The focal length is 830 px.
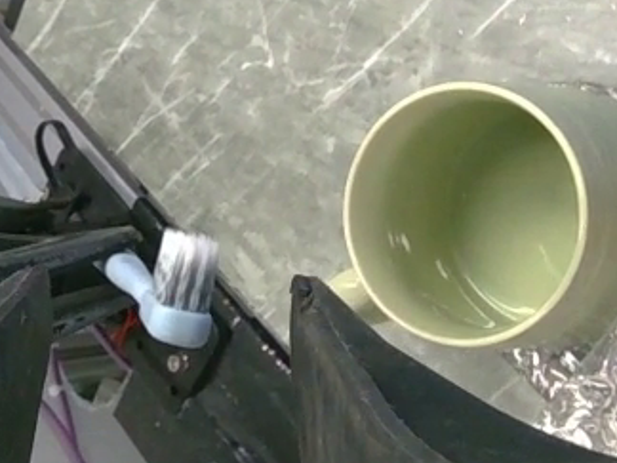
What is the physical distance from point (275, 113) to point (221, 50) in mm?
59

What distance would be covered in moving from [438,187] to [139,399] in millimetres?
268

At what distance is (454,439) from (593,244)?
7.87 inches

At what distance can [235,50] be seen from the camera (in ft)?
1.572

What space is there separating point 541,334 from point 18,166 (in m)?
0.463

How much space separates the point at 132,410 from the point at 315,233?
7.32 inches

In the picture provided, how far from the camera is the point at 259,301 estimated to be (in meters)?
0.468

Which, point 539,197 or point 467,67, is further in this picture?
point 467,67

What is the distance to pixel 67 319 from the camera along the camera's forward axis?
8.63 inches

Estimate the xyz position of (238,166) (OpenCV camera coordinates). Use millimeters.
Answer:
(-42, -38, 478)

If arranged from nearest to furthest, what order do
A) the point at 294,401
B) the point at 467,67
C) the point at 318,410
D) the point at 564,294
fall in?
the point at 318,410 < the point at 564,294 < the point at 467,67 < the point at 294,401

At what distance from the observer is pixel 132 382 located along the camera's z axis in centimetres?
53.0

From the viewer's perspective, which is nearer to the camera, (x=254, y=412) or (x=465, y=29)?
(x=465, y=29)

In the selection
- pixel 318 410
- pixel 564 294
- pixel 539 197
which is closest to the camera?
pixel 318 410

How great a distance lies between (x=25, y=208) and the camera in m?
0.435

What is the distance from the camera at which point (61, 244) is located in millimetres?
222

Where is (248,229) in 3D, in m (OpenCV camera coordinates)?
(-0.036, -0.001, 0.472)

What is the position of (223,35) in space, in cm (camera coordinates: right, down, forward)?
(-5.1, -11.7, 48.5)

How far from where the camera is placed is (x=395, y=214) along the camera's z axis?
0.333m

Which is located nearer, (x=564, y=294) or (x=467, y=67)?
(x=564, y=294)

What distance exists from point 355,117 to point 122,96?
0.195m

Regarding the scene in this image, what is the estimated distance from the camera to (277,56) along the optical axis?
459mm

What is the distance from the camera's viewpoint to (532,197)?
1.176 feet
